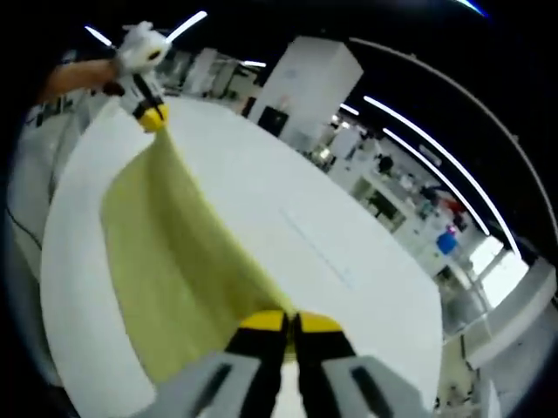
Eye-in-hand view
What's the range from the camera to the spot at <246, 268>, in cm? About 12.6 centimeters
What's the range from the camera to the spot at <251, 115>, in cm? About 266.7 centimeters
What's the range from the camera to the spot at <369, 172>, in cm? About 221.7 centimeters
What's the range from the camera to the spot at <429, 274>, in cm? About 172.5 centimeters
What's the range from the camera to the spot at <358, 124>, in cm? About 507.7 centimeters
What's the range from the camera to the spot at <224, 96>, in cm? About 431.6 centimeters
